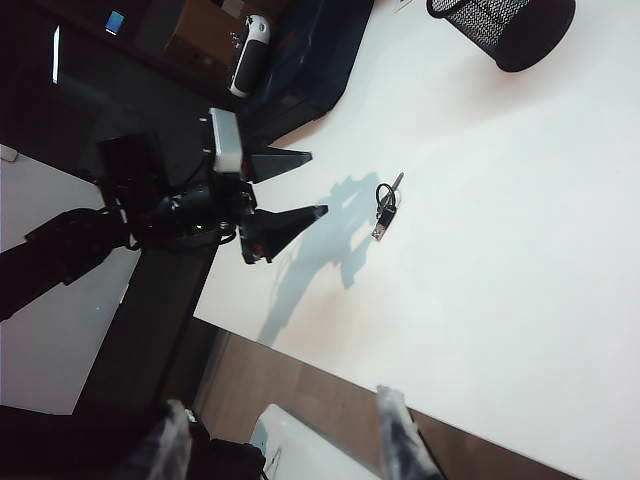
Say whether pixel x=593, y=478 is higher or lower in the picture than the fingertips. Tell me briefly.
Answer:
Pixel x=593, y=478 is lower in the picture.
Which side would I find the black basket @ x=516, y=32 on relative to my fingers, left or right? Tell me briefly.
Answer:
Confirmed: right.
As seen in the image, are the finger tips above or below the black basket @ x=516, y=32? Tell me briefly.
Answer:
In the image, the finger tips are below the black basket @ x=516, y=32.
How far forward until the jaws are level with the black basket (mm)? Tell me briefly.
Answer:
392 mm.
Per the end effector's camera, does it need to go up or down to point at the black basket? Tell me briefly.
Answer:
Move the hand up.
